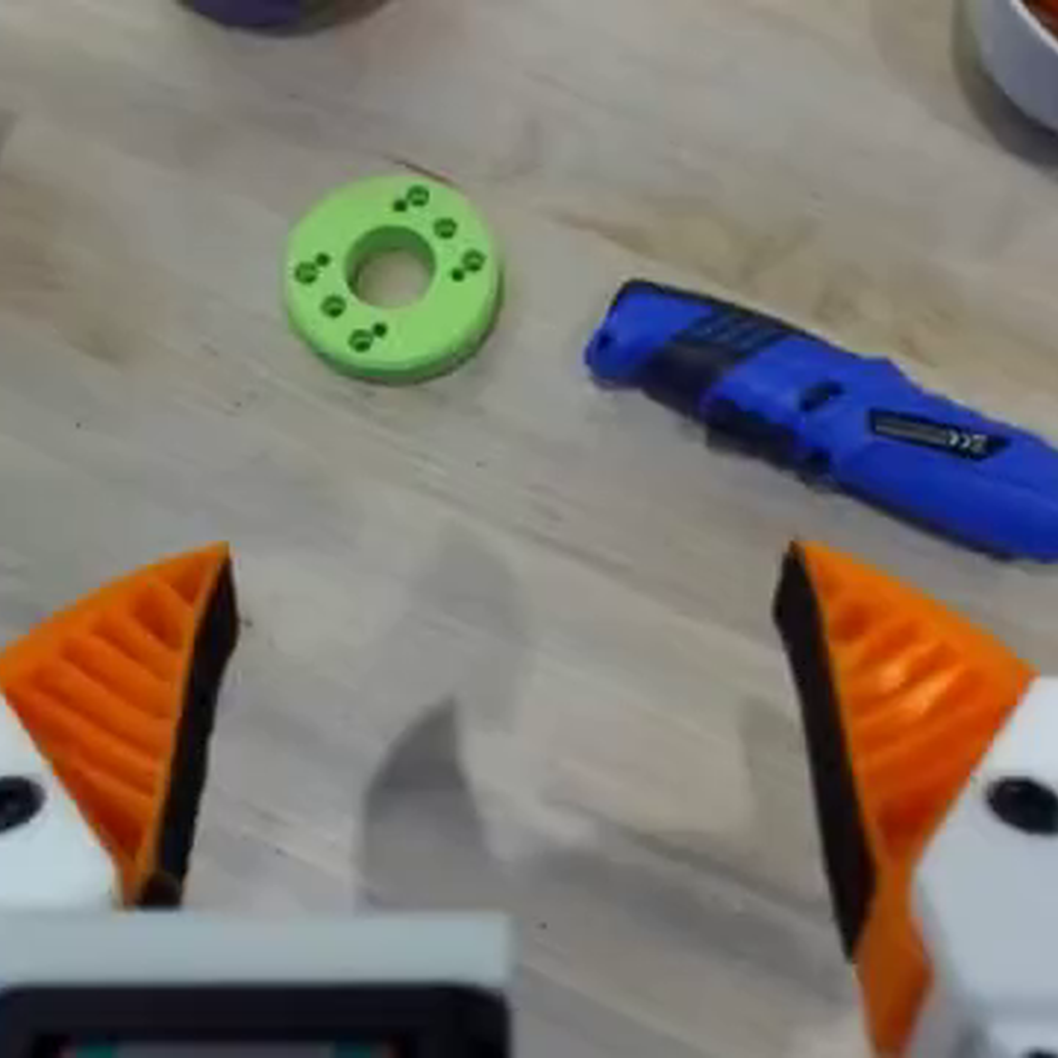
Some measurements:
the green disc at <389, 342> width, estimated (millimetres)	90
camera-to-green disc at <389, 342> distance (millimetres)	436
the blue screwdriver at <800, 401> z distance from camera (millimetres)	407
